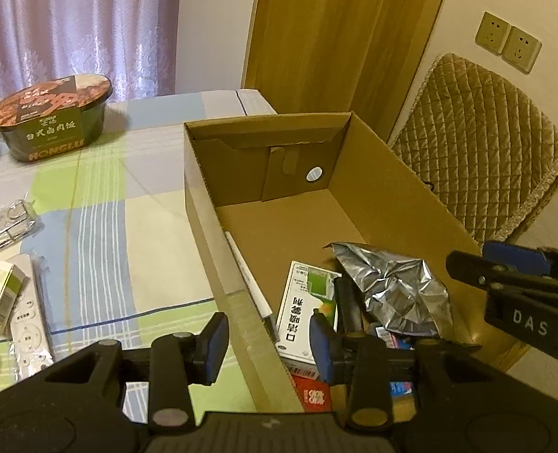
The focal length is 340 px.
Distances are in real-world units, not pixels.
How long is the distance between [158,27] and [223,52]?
684 millimetres

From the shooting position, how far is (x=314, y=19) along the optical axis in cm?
61.9

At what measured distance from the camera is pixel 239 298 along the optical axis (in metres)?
0.22

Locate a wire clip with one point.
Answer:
(7, 218)

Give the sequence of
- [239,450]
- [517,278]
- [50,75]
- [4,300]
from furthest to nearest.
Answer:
[50,75] → [4,300] → [517,278] → [239,450]

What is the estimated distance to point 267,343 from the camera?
0.614 feet

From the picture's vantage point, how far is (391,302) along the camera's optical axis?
12.03 inches

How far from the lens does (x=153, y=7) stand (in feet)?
3.61

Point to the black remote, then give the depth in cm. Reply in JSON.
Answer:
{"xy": [347, 303], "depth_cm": 31.6}

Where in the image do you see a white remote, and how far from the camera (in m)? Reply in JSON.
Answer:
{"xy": [30, 316], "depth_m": 0.265}

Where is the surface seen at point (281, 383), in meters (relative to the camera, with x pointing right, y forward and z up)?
(0.001, 0.179, -0.089)

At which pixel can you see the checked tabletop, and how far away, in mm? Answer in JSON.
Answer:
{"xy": [105, 203], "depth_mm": 405}

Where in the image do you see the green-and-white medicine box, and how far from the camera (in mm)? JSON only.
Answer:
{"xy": [301, 312], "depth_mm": 307}

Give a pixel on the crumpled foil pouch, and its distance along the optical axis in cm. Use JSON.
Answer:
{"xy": [397, 287], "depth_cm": 30.4}

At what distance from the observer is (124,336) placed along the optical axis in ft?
0.96

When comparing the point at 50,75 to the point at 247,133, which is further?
the point at 50,75

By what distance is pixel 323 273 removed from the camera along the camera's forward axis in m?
0.34

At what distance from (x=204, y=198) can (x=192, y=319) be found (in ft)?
0.43

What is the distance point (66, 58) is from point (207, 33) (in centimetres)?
74.8

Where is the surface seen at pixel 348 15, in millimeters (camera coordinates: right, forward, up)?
(156, 637, 466)

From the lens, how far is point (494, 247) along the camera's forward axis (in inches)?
8.17

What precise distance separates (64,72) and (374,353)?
1.57 metres

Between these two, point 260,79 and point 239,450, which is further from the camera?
point 260,79
